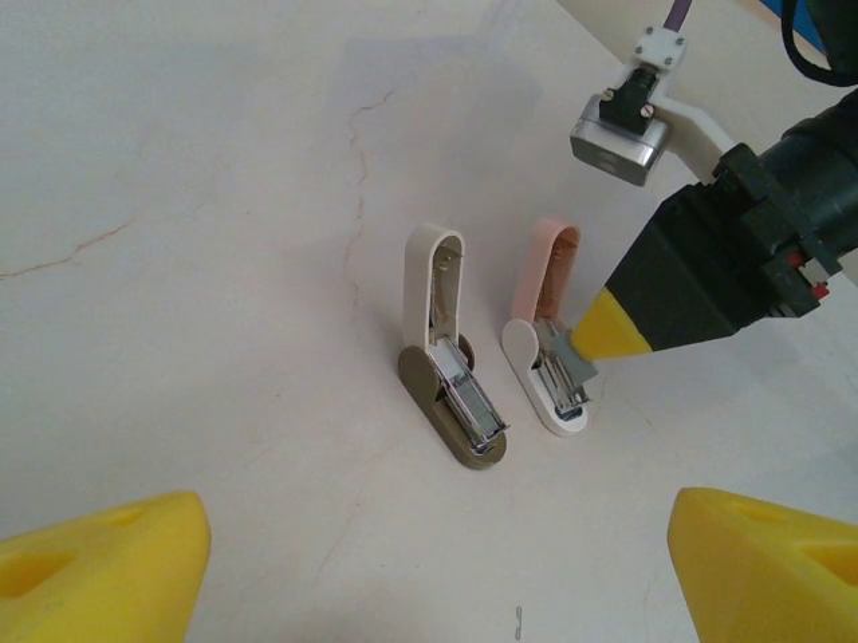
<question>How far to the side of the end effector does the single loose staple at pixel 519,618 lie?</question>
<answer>Right: 0.034 m</answer>
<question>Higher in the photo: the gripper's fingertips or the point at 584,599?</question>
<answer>The gripper's fingertips</answer>
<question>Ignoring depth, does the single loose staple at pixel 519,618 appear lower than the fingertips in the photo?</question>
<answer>Yes</answer>
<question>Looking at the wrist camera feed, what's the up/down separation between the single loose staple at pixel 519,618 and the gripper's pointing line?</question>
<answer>Down: 0.130 m</answer>
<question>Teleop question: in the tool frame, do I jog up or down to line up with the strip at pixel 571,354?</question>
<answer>Down</answer>
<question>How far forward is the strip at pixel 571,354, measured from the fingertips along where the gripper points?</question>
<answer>Approximately 0.170 m</answer>
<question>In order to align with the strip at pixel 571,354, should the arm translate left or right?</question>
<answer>Right</answer>
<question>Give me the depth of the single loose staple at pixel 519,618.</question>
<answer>Approximately 0.213 m</answer>
